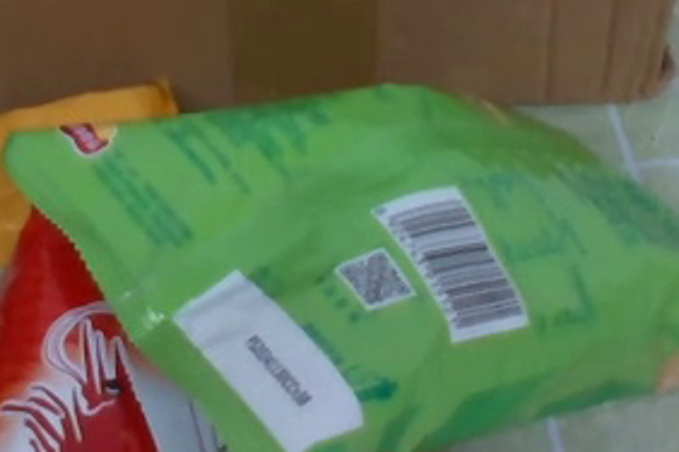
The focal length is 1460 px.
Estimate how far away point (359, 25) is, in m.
0.488
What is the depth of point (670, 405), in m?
0.418
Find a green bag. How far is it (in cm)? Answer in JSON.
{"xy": [386, 248], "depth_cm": 34.0}
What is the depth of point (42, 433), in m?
0.338
